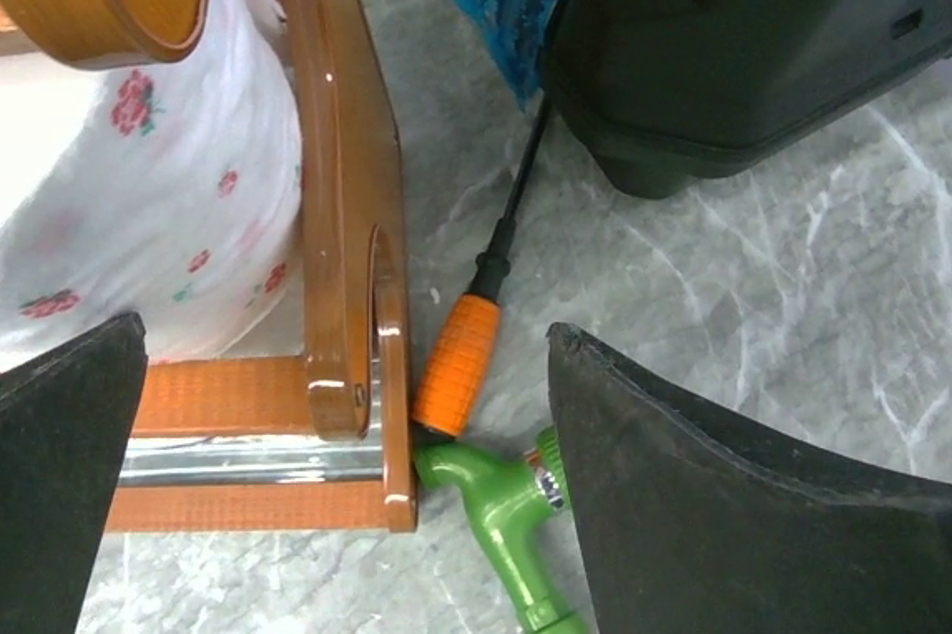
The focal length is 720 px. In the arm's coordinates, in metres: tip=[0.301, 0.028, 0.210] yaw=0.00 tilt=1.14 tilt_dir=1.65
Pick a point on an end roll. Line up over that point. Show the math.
End roll: pixel (152, 199)
Going straight down, the gripper lands at: (433, 391)
Offset right in the picture: about -0.023 m
Offset up in the picture: about 0.018 m
Picture right, in the arm's axes = (cos(yaw), sin(yaw)) = (cos(0.00), sin(0.00)) = (1.000, 0.000)
Picture up, in the arm's axes = (-sin(yaw), cos(yaw)) = (0.000, 1.000)
Move = offset right * picture right + offset up * picture up = -0.023 * (1.000, 0.000) + 0.018 * (0.000, 1.000) = (-0.023, 0.018) m
Goal = tip + move = (0.301, 0.028) + (-0.023, 0.018) = (0.278, 0.046) m
Length of the move = sqrt((-0.023)^2 + 0.018^2) = 0.029 m
Lined up already (within 0.02 m)? 0.029 >= 0.02, so no
